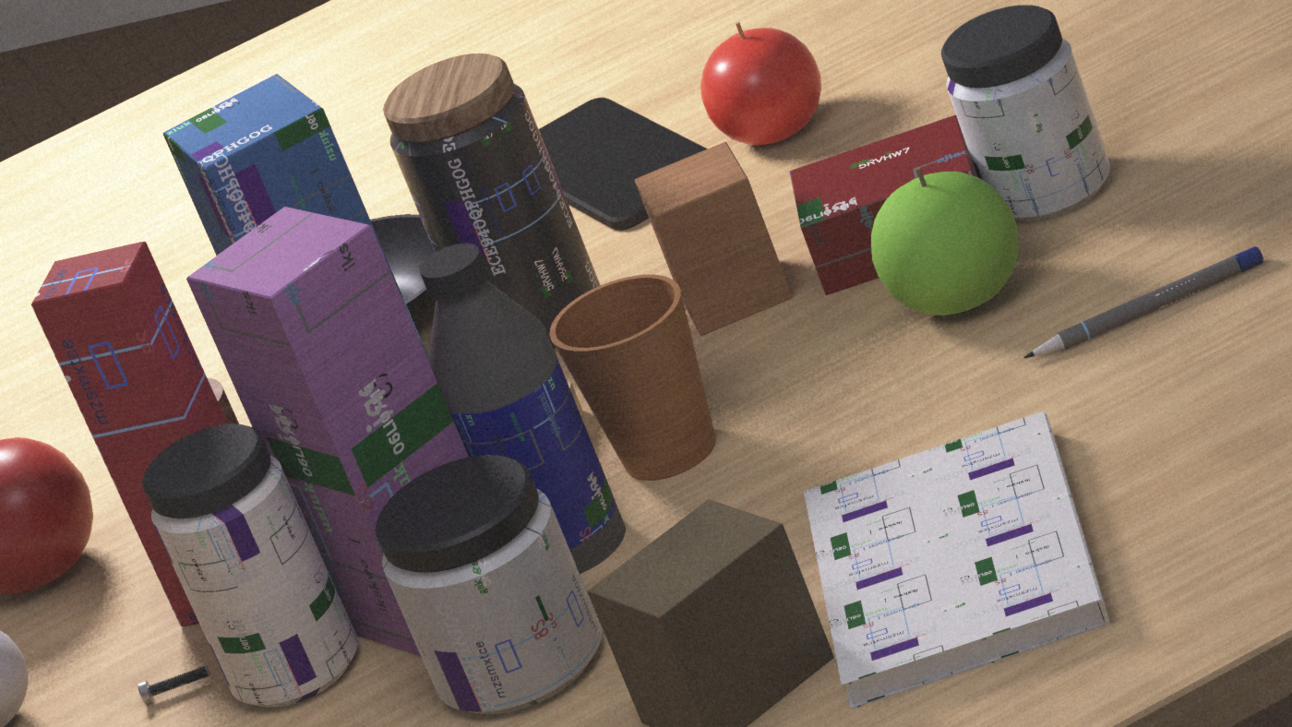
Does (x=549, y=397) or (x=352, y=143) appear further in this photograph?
(x=352, y=143)

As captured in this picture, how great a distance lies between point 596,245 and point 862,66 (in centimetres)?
19.8

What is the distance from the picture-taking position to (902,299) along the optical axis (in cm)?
231.9

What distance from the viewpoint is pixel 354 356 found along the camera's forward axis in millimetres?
2161

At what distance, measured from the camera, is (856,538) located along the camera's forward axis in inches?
84.77

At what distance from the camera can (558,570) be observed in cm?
213.7

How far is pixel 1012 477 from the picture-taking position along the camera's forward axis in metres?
2.152

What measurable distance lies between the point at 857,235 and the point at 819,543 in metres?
0.270

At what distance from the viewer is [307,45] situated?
292.0 centimetres

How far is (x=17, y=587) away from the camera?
2392 millimetres

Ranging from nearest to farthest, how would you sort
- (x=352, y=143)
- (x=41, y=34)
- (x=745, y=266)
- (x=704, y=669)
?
(x=704, y=669), (x=745, y=266), (x=352, y=143), (x=41, y=34)

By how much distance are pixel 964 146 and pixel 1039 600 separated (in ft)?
1.325

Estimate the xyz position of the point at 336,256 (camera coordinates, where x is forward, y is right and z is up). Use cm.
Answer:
(214.5, -14.3, 5.0)

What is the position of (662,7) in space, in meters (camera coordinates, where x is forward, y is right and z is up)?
(2.784, 0.010, 0.214)

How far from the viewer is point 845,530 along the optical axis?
2162 millimetres

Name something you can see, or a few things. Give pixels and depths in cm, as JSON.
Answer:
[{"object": "jar", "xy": [1025, 112], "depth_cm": 235.2}]

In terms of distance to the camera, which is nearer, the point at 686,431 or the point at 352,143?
the point at 686,431

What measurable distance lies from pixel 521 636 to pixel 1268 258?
42.9 centimetres
